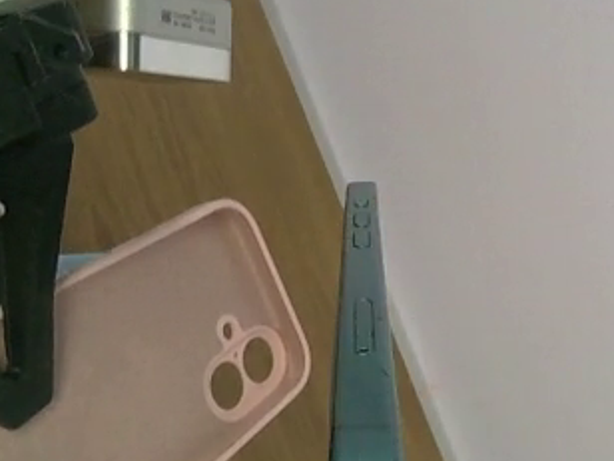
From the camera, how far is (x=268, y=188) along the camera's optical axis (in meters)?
0.575

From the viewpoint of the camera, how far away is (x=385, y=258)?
633mm

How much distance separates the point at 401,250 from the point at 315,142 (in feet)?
0.363

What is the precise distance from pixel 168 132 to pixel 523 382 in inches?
12.03

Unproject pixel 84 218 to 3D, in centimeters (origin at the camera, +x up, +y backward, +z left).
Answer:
(0.7, -46.1, 12.8)

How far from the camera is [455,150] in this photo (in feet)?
1.901

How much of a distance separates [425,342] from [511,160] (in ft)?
0.526

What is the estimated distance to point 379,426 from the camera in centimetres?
9.0

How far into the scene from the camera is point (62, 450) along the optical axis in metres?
0.217

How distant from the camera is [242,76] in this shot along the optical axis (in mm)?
610

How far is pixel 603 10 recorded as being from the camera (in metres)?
0.494

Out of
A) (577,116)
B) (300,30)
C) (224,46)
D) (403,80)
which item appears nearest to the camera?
(224,46)

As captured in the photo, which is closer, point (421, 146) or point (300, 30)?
point (421, 146)

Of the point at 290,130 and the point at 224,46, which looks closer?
the point at 224,46

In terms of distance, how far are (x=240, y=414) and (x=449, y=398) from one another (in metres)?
0.369

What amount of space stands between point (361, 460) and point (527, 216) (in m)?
0.483

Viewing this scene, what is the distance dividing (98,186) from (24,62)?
32.7cm

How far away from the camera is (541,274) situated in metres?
0.538

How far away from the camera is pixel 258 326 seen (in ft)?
0.916

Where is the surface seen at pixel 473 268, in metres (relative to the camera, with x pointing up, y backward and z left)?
(-0.028, -0.576, -0.125)

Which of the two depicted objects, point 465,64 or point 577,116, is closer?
point 577,116

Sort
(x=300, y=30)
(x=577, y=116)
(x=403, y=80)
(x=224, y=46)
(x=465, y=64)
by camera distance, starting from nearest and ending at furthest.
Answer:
(x=224, y=46), (x=577, y=116), (x=465, y=64), (x=403, y=80), (x=300, y=30)

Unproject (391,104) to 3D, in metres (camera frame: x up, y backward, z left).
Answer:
(0.099, -0.618, -0.068)
